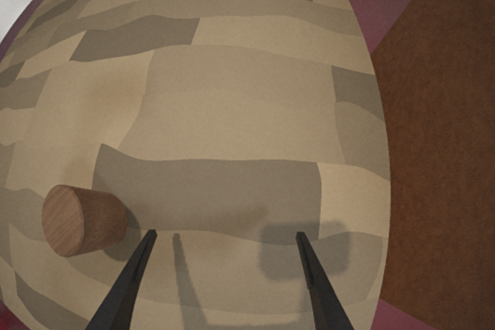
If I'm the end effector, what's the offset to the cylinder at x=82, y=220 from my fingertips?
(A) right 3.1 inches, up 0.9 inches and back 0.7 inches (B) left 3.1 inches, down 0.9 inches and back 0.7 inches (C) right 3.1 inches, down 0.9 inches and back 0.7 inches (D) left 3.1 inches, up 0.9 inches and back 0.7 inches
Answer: D
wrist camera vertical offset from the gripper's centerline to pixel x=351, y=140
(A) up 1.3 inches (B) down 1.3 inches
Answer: A
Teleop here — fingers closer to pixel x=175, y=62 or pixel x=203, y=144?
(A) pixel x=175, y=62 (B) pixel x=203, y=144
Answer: B
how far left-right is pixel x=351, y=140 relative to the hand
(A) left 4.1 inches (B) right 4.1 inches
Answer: B
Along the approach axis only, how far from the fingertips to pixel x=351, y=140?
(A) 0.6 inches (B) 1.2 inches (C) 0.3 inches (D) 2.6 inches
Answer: D
